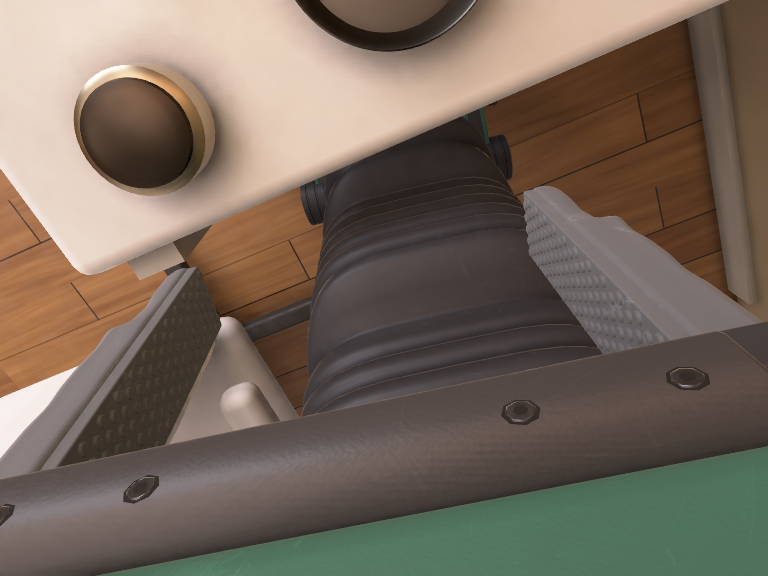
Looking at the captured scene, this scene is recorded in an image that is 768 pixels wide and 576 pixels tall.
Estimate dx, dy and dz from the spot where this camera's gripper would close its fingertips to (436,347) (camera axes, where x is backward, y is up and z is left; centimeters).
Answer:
(-30.1, -6.3, -5.4)

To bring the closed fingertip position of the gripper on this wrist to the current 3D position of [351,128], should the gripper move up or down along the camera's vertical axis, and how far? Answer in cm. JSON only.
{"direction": "up", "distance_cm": 14.5}

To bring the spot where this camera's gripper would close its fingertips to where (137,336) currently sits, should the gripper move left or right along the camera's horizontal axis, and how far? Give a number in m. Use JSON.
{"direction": "left", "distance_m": 0.059}

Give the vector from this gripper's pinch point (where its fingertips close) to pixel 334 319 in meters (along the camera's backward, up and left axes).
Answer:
(-0.357, -0.041, 0.043)

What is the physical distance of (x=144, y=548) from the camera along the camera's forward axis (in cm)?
6.2

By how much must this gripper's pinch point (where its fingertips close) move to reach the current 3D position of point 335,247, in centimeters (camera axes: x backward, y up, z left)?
(-41.2, 3.5, 4.7)

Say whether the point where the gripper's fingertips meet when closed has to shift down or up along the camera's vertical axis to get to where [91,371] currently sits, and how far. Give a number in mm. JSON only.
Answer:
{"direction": "down", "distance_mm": 29}

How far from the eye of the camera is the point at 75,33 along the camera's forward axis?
47.8 cm

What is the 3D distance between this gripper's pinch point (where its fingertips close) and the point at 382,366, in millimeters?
308

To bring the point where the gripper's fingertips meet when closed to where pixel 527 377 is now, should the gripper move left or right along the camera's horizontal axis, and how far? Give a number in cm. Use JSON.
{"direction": "right", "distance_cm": 2.6}

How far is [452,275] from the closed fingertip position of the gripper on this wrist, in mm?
352

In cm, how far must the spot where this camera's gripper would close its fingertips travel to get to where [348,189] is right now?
55.6

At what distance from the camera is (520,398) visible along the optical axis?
0.230 feet

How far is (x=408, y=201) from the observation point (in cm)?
65.3

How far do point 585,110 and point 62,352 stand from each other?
149.7 centimetres

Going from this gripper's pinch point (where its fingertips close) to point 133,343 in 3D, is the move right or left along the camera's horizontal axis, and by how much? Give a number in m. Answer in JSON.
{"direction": "left", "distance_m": 0.058}

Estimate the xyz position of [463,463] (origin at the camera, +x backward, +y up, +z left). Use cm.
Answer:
(-6.2, -2.0, -0.9)

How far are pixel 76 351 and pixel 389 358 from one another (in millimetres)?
1318

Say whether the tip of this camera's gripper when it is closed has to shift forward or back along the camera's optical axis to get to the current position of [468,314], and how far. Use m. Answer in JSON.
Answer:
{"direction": "forward", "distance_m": 0.338}

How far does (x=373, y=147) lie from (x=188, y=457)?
48.7 centimetres
